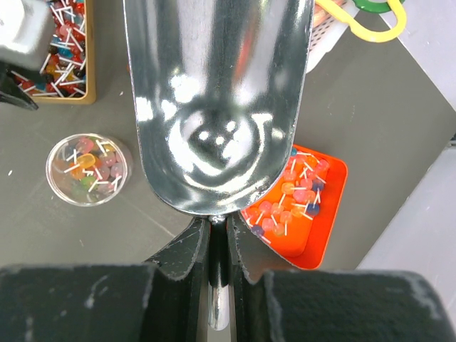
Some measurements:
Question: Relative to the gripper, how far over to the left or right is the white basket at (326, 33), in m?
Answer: 0.13 right

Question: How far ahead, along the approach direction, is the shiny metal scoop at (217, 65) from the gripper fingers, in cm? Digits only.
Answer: 2

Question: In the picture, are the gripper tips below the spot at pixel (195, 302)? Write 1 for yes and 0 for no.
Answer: 0

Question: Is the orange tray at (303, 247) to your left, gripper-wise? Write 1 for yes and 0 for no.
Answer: 0

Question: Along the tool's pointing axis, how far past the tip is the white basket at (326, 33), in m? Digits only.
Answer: 0.29

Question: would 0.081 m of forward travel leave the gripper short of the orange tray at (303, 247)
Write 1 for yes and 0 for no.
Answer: 1

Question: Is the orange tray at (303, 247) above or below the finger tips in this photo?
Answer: below

